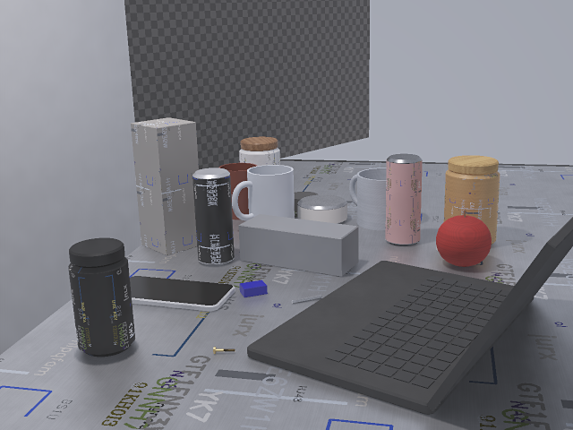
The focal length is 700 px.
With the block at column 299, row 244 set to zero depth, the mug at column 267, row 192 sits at 164 mm.
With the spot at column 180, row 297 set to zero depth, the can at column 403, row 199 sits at 164 mm.
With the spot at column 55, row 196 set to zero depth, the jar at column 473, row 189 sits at -391 mm.
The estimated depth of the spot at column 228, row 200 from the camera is 993 mm.
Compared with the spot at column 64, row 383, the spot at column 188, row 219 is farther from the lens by 372 mm.
